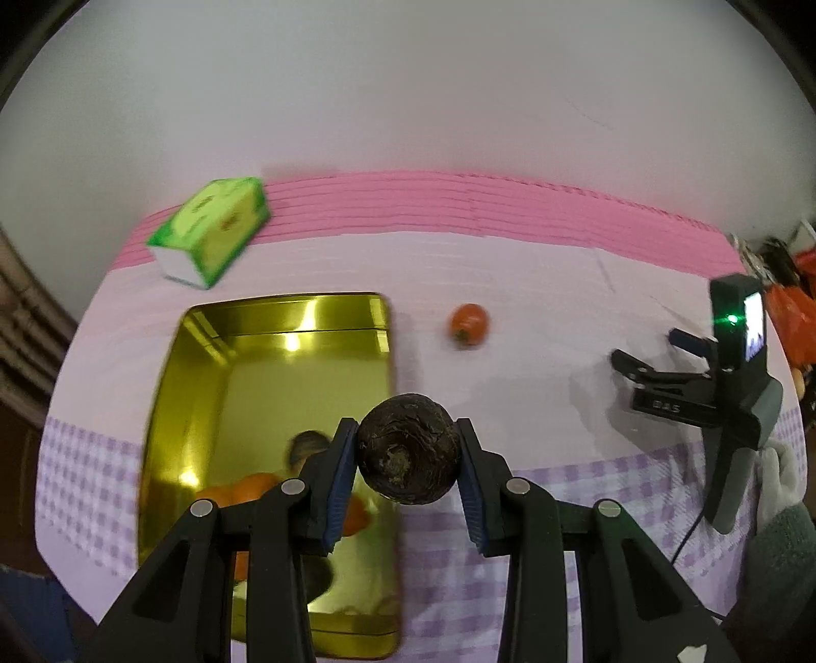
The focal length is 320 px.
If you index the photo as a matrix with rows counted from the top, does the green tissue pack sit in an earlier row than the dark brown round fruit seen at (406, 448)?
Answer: Yes
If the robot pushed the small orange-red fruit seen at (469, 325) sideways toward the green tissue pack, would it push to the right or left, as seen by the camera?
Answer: Left
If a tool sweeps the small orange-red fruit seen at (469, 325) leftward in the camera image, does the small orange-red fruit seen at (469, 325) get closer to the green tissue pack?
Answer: Yes
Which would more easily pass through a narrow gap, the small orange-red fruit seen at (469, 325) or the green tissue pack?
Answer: The small orange-red fruit
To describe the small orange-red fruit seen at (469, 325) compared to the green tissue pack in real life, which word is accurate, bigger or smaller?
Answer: Smaller
